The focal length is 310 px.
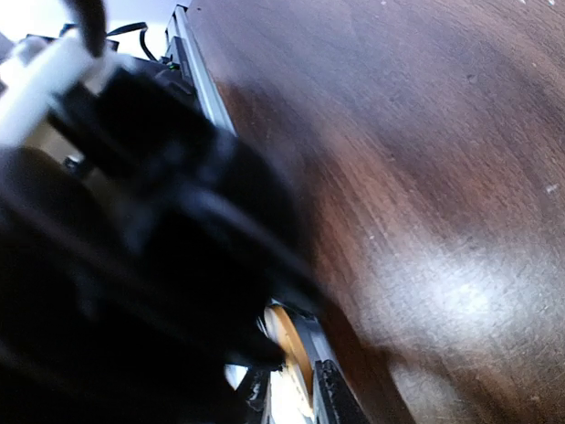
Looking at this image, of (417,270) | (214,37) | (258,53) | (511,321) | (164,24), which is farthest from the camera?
(164,24)

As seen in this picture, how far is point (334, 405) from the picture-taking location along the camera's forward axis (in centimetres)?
6.6

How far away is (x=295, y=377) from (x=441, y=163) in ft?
0.290

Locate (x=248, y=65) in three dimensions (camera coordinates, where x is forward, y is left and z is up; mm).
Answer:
(179, 21, 92)

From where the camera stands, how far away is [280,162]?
14.5 centimetres

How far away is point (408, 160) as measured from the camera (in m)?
0.092

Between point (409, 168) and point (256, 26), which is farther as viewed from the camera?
point (256, 26)

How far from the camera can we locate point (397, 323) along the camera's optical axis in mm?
90

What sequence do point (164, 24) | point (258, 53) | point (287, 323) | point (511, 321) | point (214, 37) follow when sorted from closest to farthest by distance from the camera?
1. point (511, 321)
2. point (287, 323)
3. point (258, 53)
4. point (214, 37)
5. point (164, 24)

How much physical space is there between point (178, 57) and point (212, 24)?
58 millimetres

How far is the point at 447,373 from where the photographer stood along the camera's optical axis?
0.240ft

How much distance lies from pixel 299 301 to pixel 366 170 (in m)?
0.058

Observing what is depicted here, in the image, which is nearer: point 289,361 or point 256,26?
point 289,361

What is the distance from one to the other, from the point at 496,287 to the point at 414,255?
27mm

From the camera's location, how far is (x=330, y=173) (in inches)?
4.67

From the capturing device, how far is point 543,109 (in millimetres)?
57

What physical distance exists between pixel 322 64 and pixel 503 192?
93 mm

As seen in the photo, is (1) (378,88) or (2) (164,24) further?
(2) (164,24)

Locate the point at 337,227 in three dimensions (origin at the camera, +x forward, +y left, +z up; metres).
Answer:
(0.114, -0.020, -0.006)

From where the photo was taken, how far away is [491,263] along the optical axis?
68 millimetres

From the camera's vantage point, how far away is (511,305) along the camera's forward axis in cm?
6.2

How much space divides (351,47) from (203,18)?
0.772 feet

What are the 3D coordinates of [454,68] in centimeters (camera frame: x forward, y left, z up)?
(7.8, -5.3, 4.4)
